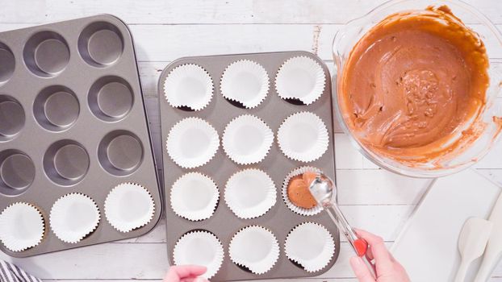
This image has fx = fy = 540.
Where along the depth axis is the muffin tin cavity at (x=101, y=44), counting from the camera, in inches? 32.9
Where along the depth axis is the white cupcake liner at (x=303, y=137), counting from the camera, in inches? 32.4
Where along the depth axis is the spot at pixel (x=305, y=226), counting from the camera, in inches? 31.8
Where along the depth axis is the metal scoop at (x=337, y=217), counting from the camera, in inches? 30.3
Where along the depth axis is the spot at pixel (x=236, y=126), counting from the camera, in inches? 31.8
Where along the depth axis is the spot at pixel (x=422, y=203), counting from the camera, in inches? 33.2
